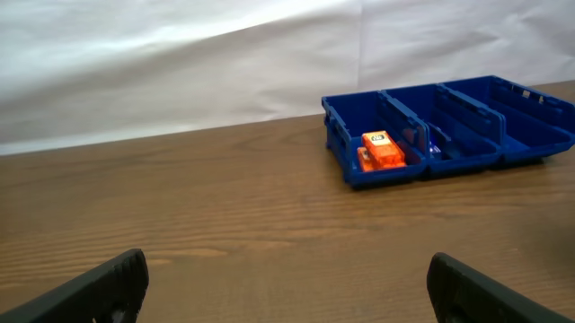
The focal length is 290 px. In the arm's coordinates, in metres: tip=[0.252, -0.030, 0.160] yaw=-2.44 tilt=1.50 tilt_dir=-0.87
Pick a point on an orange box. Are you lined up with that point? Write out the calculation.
Orange box: at (386, 153)
Going straight down, the gripper lands: below the picture
Gap right in the picture ~ 0.113 m
Gap up in the picture ~ 0.278 m
Picture right, in the arm's axes = (cos(yaw), sin(yaw)) = (cos(-2.44), sin(-2.44)) = (-0.764, -0.645)
Picture up, in the arm's axes = (-sin(yaw), cos(yaw)) = (0.645, -0.764)
Move = gap right * picture right + gap up * picture up = 0.113 * (-0.764, -0.645) + 0.278 * (0.645, -0.764) = (0.093, -0.285) m
Goal = tip + move = (0.252, -0.030) + (0.093, -0.285) = (0.345, -0.315) m
Distance to move = sqrt(0.093**2 + (-0.285)**2) = 0.300 m
Lined up (within 0.02 m)? 0.300 >= 0.02, so no
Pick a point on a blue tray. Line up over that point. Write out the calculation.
Blue tray: at (494, 124)
Going straight down, the gripper lands: below the picture
Gap right in the picture ~ 0.248 m
Gap up in the picture ~ 0.290 m
Picture right, in the arm's axes = (cos(yaw), sin(yaw)) = (cos(-2.44), sin(-2.44)) = (-0.764, -0.645)
Picture up, in the arm's axes = (-sin(yaw), cos(yaw)) = (0.645, -0.764)
Move = gap right * picture right + gap up * picture up = 0.248 * (-0.764, -0.645) + 0.290 * (0.645, -0.764) = (-0.002, -0.382) m
Goal = tip + move = (0.252, -0.030) + (-0.002, -0.382) = (0.250, -0.412) m
Distance to move = sqrt((-0.002)**2 + (-0.382)**2) = 0.382 m
Lined up before moving (within 0.02 m)? 0.382 >= 0.02, so no
